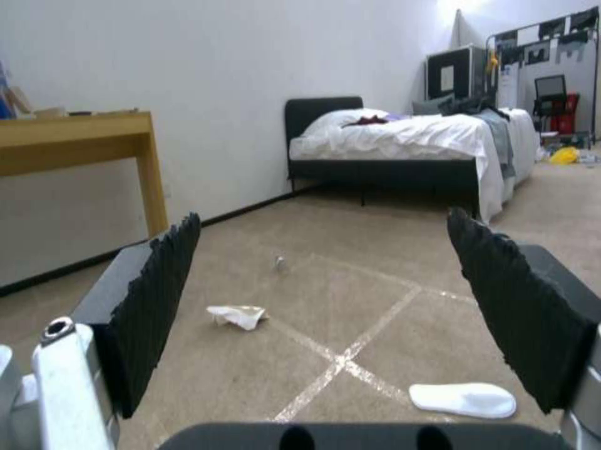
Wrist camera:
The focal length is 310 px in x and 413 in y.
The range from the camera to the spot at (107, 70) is 222.0 cm.
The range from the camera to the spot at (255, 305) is 147.0 cm.
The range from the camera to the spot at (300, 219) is 272.3 cm.
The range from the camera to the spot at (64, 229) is 211.4 cm.
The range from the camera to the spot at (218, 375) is 107.2 cm.
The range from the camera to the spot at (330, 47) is 383.3 cm.
